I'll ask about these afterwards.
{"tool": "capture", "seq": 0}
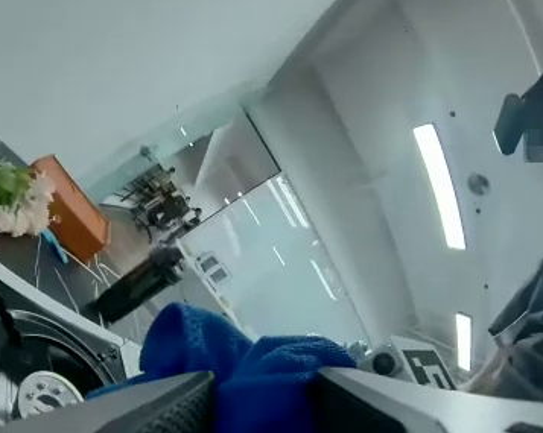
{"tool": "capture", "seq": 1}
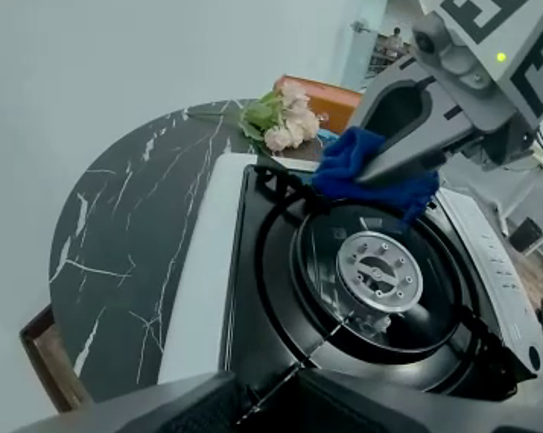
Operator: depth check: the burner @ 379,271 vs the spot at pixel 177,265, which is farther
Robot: My answer is the spot at pixel 177,265.
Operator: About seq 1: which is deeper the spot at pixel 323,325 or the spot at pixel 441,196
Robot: The spot at pixel 441,196.
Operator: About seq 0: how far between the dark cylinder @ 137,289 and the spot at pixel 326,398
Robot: 45.1 cm
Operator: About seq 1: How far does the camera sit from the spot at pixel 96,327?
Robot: Close to 16.8 cm.
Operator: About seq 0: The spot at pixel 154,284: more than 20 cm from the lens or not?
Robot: yep
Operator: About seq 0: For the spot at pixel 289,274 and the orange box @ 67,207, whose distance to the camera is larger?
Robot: The spot at pixel 289,274, it's more distant.
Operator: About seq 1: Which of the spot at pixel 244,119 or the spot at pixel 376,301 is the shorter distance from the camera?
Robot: It's the spot at pixel 376,301.
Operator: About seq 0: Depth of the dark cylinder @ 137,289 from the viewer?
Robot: About 41.2 cm from the camera.
